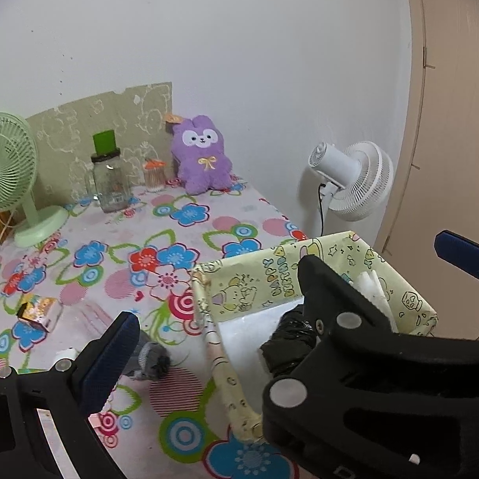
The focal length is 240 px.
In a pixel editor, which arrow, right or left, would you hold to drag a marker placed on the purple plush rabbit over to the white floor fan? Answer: right
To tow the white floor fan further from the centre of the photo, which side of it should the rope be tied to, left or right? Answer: right
